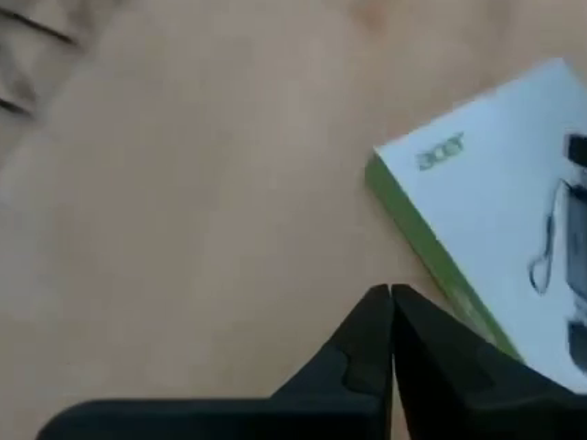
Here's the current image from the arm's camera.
| greater camera distance (the surface at <573, 67>, the surface at <497, 111>) | the surface at <573, 67> |
| the surface at <121, 158> depth from viewpoint | 0.143 m |
| the surface at <120, 37> depth estimate | 0.159 m |
| depth to the surface at <482, 366> | 0.062 m |
| the surface at <578, 215> depth | 0.130 m |
| direct distance the surface at <482, 366>–the surface at <573, 67> | 0.160 m |
| sensor-to-surface at <313, 165> distance | 0.146 m |
